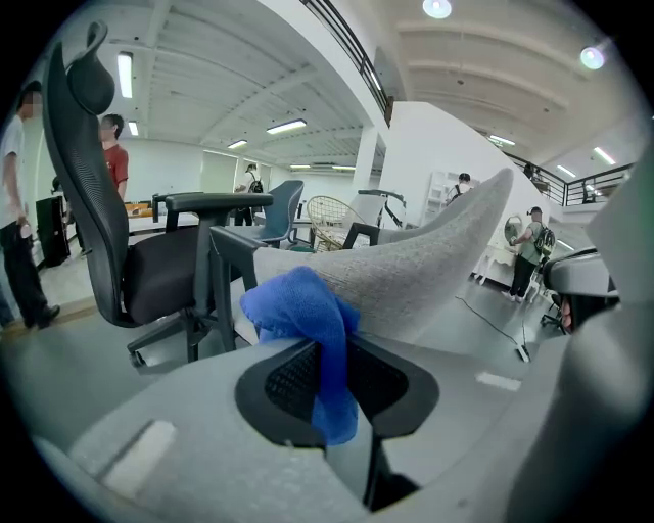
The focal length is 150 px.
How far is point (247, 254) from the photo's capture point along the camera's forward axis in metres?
0.137

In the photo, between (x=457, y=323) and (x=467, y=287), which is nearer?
(x=457, y=323)

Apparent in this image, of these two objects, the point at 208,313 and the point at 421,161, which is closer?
the point at 208,313

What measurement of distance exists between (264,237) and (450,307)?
1.875m

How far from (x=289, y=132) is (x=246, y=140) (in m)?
1.504

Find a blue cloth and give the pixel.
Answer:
[307, 320]

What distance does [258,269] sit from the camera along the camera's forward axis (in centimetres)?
13.0

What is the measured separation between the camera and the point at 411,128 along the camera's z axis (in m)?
2.668

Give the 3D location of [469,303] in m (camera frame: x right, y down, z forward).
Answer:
(1.755, 0.558, 1.489)

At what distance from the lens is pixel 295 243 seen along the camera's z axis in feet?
6.652

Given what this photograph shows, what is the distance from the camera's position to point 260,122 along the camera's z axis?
2.940m

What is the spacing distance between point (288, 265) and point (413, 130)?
4367mm

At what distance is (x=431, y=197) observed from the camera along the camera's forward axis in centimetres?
267.4

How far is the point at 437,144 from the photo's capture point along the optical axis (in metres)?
2.459

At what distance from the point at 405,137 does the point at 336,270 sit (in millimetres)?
4260

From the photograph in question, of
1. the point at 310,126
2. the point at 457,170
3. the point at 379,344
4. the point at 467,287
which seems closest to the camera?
the point at 379,344

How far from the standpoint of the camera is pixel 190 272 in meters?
0.327

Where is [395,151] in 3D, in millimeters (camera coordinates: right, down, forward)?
(1557, -2474, 2974)
